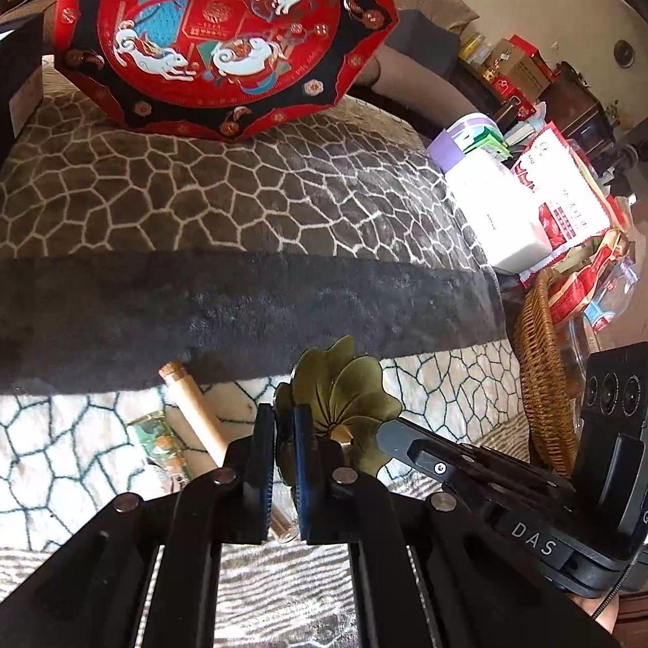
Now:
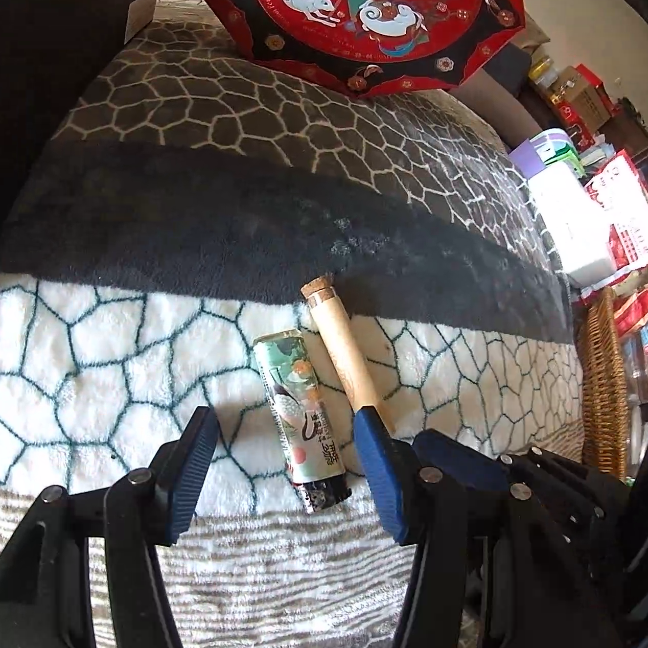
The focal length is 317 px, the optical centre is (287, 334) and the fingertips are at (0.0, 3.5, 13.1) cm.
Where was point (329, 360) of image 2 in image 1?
[190, 427]
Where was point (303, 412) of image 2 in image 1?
[169, 476]
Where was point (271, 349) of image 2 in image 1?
[138, 431]
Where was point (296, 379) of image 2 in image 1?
[159, 452]
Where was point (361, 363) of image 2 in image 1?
[213, 430]
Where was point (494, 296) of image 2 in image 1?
[386, 321]
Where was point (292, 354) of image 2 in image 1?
[154, 432]
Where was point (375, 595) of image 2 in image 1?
[278, 609]
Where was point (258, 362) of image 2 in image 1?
[133, 440]
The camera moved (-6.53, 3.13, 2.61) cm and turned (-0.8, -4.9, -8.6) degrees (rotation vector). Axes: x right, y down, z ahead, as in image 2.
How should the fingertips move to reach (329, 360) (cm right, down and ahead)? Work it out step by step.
Same point in image 1: (190, 427)
Lens distortion: small
Corrected for the turn = (190, 427) rotated by (0.8, 4.9, 8.6) degrees = (207, 407)
Shift in x = 207 − 329 = -122 px
Pixels from centre = 207 − 287 = -80 px
Depth = (focal length × move right − pixels from centre × move ahead) ÷ shift = (317 × (-6.53) − (-80) × 2.61) ÷ (-122) = (-2070.01 − (-208.8)) ÷ (-122) = -1861.21 ÷ (-122) = 15.3 cm
Right of the camera = (x − centre x) × depth ÷ focal length = (329 − 287) × 15.3 ÷ 317 = 2.0 cm
Down from the camera = (y − centre y) × depth ÷ focal length = (360 − 334) × 15.3 ÷ 317 = 1.3 cm
From the fingertips = (right, down, depth) − fingertips = (2.0, 1.3, 15.3) − (0.0, 3.5, 13.1) = (2.0, -2.2, 2.2) cm
Between the fingers? no
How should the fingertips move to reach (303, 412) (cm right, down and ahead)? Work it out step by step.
Same point in image 1: (169, 476)
Lens distortion: too large to triangulate
Estimated depth ≈ 12.5 cm
Right of the camera = (x − centre x) × depth ÷ focal length = (303 − 287) × 12.5 ÷ 317 = 0.6 cm
Down from the camera = (y − centre y) × depth ÷ focal length = (412 − 334) × 12.5 ÷ 317 = 3.1 cm
From the fingertips = (right, down, depth) − fingertips = (0.6, 3.1, 12.5) − (0.0, 3.5, 13.1) = (0.6, -0.4, -0.6) cm
Between the fingers? yes
